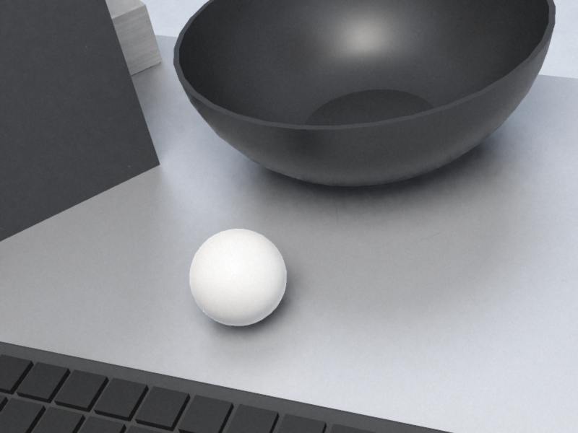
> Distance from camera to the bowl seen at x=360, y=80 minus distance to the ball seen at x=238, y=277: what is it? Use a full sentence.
From the viewpoint, the bowl seen at x=360, y=80 is farther than the ball seen at x=238, y=277 by approximately 158 millimetres.
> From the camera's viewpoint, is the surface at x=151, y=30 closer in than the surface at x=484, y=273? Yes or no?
no
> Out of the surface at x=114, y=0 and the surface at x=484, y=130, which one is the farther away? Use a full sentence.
Given the surface at x=114, y=0 and the surface at x=484, y=130, the farther one from the lens is the surface at x=114, y=0.
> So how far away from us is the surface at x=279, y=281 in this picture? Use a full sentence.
The range from the camera to the surface at x=279, y=281 is 342 millimetres.
